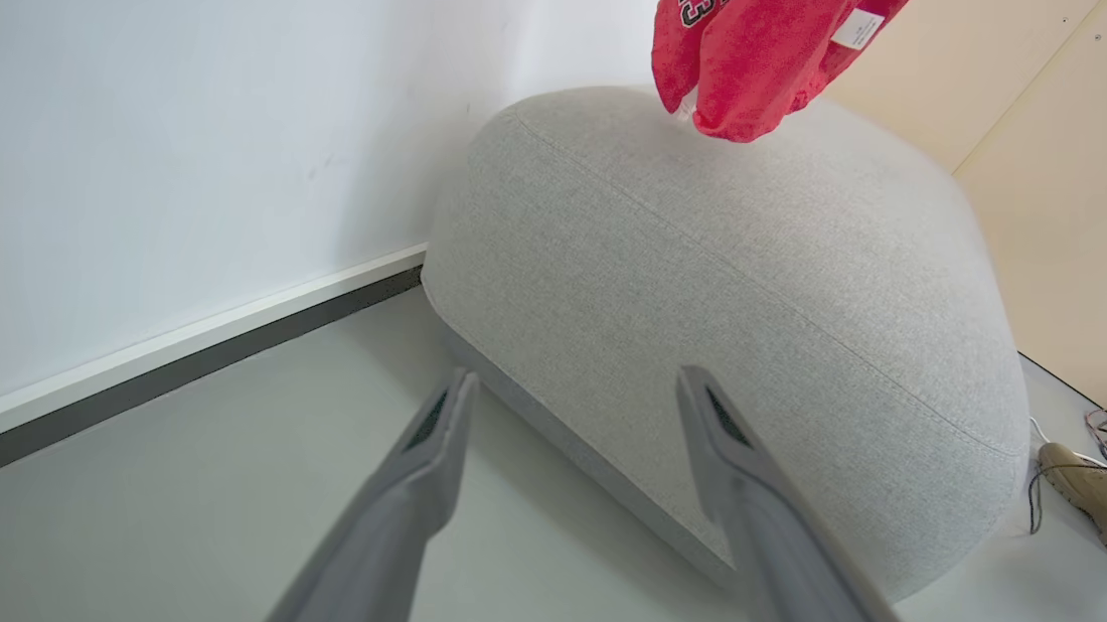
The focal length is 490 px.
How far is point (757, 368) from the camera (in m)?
0.371
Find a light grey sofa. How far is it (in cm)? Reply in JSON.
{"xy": [724, 291], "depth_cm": 37.8}
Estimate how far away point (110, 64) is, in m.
0.296
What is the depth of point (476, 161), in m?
0.453
